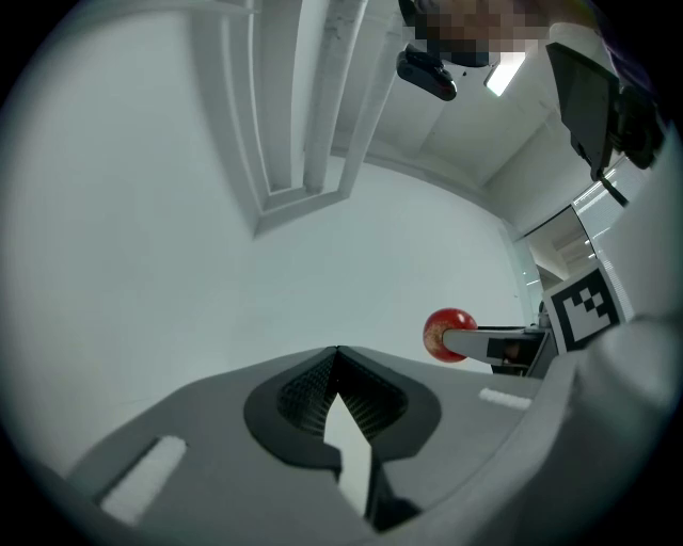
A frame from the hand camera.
Q1. Taking depth into account, what's the distance between the surface at 461,160 and the surface at 201,250, in cm?
A1. They're about 320.8 cm apart.

Q2. Taking depth into account, what's the distance between the surface at 480,258 and the surface at 290,207, in cm?
A2. They're about 155.3 cm apart.

Q3. Taking depth into account, what's the distance between the surface at 425,239 and the surface at 462,147, in cm?
A3. They're about 209.2 cm apart.

Q4. Depth of the surface at 461,160 from the viewer, in cm?
A4. It's 187.5 cm away.

Q5. Tell me the distance between the camera and the surface at 425,239. Answer in cm.
A5. The camera is 105.6 cm from the surface at 425,239.

Q6. From the camera, how far is the surface at 290,207, in cm?
A6. 94.8 cm from the camera.

Q7. If I'm looking through this camera, how far away is the surface at 201,250, in cm?
A7. I'd say 39.6 cm.

